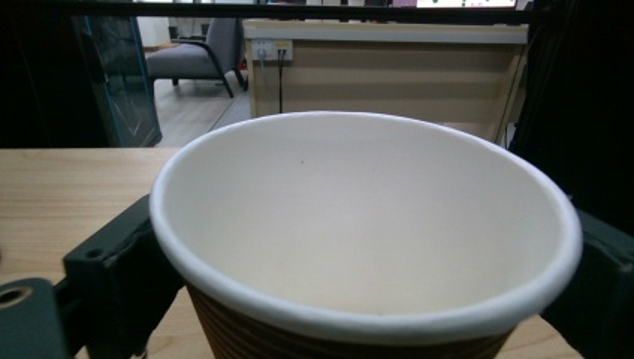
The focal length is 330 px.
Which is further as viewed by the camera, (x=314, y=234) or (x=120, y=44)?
(x=120, y=44)

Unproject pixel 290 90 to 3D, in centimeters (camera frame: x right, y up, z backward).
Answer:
(-11.4, 40.2, -147.4)

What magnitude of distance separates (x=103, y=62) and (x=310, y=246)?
1637mm

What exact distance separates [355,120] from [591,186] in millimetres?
1362

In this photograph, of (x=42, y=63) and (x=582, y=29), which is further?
(x=42, y=63)

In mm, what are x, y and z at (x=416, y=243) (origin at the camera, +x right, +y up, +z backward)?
(31, -20, -101)

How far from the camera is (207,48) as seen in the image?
3.029 metres

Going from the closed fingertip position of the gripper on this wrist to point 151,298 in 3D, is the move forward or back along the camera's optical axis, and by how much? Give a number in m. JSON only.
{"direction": "back", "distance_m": 0.042}

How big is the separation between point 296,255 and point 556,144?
1.341 metres

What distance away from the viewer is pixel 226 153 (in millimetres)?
86

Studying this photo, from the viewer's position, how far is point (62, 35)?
114.8 cm

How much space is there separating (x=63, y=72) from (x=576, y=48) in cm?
175.0

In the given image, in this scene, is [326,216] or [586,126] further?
[586,126]

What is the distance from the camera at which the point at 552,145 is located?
1143 mm

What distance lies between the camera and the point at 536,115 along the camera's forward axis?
114.0 centimetres

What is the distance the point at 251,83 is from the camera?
1439 mm

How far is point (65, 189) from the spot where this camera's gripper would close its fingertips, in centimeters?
28.5

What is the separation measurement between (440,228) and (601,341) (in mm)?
41

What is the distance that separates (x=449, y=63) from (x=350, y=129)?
155.1 centimetres

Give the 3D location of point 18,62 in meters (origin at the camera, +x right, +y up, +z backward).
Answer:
(-0.987, 0.389, -1.074)

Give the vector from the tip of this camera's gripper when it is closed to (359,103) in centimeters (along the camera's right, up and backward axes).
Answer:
(19.4, 35.7, -140.6)

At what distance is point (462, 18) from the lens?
40.67 inches

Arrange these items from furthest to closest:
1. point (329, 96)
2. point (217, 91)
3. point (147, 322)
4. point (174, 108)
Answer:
point (217, 91) > point (174, 108) > point (329, 96) > point (147, 322)

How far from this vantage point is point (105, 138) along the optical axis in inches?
54.18

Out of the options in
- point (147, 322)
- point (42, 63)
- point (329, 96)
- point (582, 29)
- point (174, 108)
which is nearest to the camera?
point (147, 322)

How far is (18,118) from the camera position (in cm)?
116.3

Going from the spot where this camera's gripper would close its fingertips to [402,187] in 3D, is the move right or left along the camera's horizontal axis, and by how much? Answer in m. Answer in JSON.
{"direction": "right", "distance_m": 0.019}
